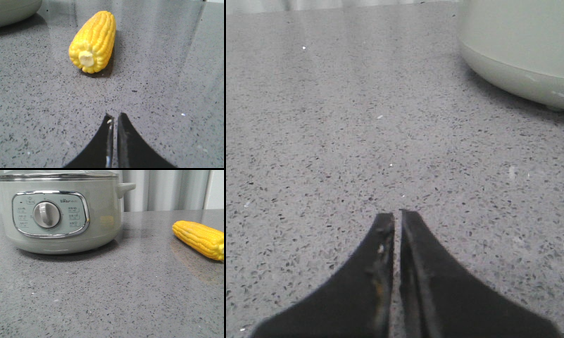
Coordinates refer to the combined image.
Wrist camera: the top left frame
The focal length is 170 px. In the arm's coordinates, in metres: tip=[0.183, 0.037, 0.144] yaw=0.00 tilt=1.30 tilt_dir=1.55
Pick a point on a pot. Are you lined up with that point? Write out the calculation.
Pot: at (15, 8)
Going straight down, the gripper lands at: (112, 154)
Error right in the image ≈ -0.166 m
Error up in the image ≈ 0.246 m
Image right, in the arm's axes = (cos(yaw), sin(yaw)) = (cos(0.00), sin(0.00)) = (1.000, 0.000)
Image up, in the arm's axes = (-sin(yaw), cos(yaw)) = (0.000, 1.000)
Move = error right * image right + error up * image up = -0.166 * (1.000, 0.000) + 0.246 * (0.000, 1.000) = (-0.166, 0.246) m
New position = tip + move = (0.183, 0.037) + (-0.166, 0.246) = (0.017, 0.283) m
Length of the move = sqrt((-0.166)^2 + 0.246^2) = 0.297 m
Lined up (within 0.02 m)? 0.297 >= 0.02, so no
